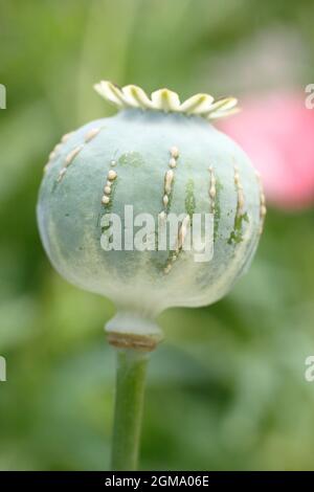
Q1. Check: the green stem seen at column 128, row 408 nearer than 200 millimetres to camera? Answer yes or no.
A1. No.

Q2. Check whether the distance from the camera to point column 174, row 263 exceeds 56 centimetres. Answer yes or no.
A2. No.

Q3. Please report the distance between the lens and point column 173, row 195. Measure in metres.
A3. 0.318 metres.

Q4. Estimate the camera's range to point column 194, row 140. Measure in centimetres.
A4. 32.8 centimetres.

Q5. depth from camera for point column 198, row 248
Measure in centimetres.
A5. 32.7 centimetres.

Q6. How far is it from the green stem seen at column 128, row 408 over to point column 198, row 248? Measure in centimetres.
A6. 3.6 centimetres.

